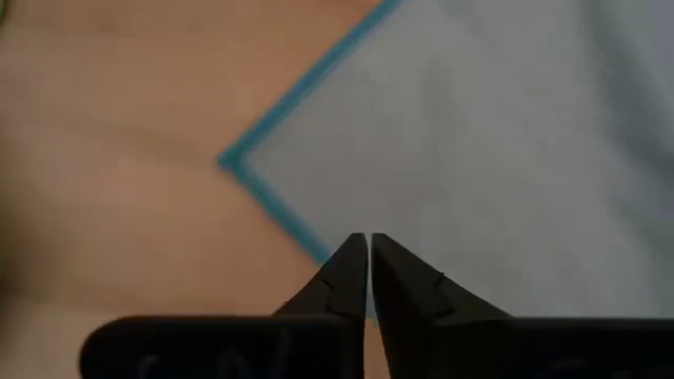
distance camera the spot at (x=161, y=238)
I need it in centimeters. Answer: 13.4 centimeters
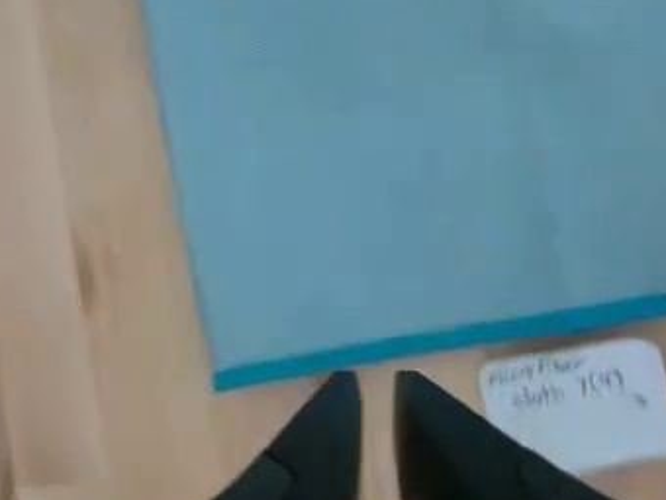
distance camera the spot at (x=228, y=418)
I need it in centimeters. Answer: 21.2 centimeters
